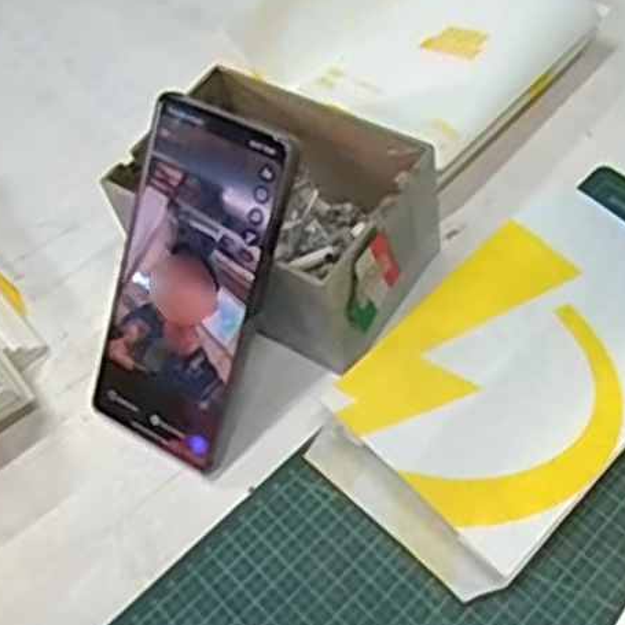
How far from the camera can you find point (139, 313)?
1.495 feet

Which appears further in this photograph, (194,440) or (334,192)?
(334,192)

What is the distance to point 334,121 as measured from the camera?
47.4cm

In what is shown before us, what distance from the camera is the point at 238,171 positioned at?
411mm

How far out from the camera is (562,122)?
0.551m

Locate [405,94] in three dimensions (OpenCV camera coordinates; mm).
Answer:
(55, -129, 537)

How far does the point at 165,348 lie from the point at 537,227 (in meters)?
0.193

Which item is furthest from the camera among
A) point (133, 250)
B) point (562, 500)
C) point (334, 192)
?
point (334, 192)

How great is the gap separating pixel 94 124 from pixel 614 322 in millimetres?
350

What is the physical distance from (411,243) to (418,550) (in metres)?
0.152

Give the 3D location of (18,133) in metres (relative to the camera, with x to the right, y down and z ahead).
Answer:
(-0.190, -0.117, 0.619)

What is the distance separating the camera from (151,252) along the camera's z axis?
444 millimetres

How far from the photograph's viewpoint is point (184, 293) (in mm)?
439

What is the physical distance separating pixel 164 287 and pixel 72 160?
0.609 ft

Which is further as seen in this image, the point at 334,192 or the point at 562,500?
the point at 334,192

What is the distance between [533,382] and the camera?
0.422 metres

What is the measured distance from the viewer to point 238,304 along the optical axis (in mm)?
424

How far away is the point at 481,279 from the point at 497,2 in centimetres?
21.1

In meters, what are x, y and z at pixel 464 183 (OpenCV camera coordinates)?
(0.090, -0.076, 0.537)

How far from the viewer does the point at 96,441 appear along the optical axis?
48.0 cm

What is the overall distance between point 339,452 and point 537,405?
9.6 centimetres

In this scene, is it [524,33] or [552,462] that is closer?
[552,462]

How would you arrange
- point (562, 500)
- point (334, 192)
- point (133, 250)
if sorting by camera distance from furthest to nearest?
1. point (334, 192)
2. point (133, 250)
3. point (562, 500)
